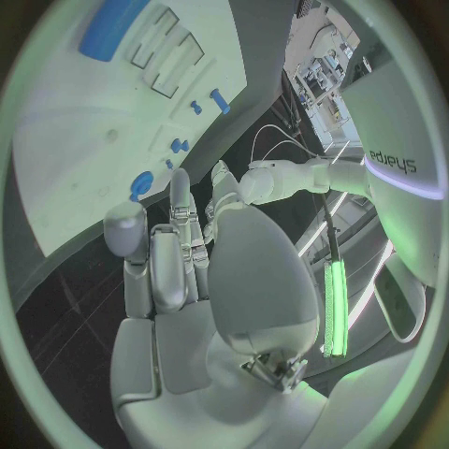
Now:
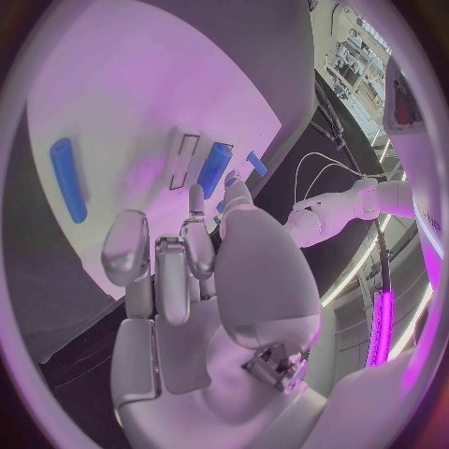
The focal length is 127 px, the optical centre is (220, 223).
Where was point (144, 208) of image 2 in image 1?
[101, 81]
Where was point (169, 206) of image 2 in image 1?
[126, 100]
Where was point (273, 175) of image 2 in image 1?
[229, 149]
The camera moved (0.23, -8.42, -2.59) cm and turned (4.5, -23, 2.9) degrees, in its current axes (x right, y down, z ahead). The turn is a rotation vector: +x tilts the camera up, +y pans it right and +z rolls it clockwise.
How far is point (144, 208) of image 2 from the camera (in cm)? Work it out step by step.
Same point in image 1: (101, 81)
Lens distortion: too large to triangulate
Estimated depth ≈ 13.3 cm
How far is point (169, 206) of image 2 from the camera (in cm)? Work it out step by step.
Same point in image 1: (126, 100)
Lens distortion: too large to triangulate
Estimated depth ≈ 17.0 cm
